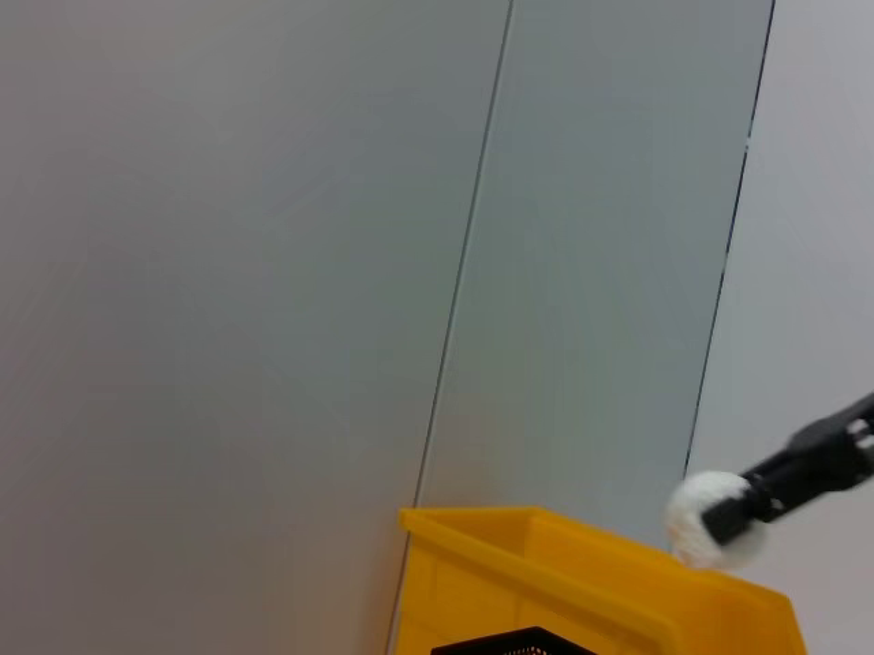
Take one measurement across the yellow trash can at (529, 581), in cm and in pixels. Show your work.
True span ≈ 20.1 cm
Edge pixels: (404, 581), (744, 581)
Span in pixels = 744 - 404 = 340 px
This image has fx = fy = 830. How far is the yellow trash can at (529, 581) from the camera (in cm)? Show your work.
Depth = focal length × true span / span in pixels = 830 × 20.1 / 340 = 49.1 cm
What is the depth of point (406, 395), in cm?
52.0
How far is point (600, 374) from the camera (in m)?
0.69
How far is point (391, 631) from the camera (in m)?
0.54
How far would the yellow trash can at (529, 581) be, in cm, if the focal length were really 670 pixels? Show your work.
Depth = focal length × true span / span in pixels = 670 × 20.1 / 340 = 39.6 cm
